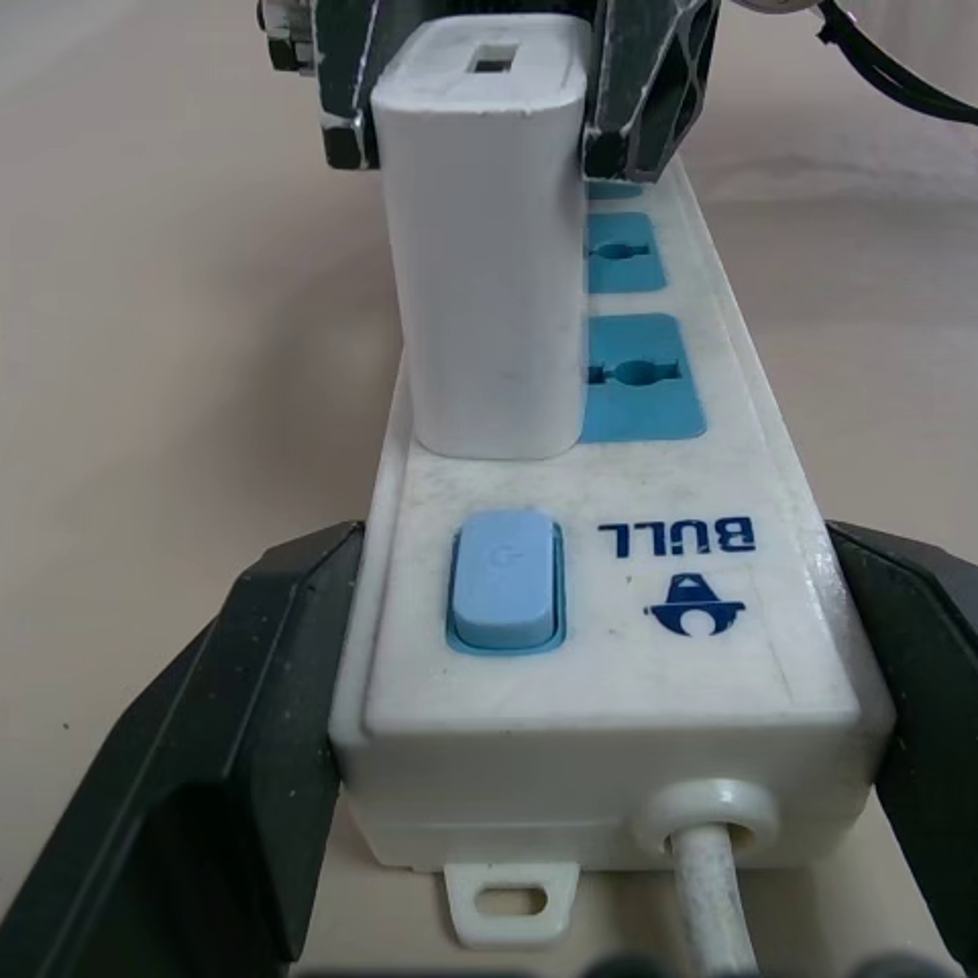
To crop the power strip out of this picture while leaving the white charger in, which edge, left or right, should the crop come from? right
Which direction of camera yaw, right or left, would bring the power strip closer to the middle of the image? right
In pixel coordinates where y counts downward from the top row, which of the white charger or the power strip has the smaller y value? the white charger
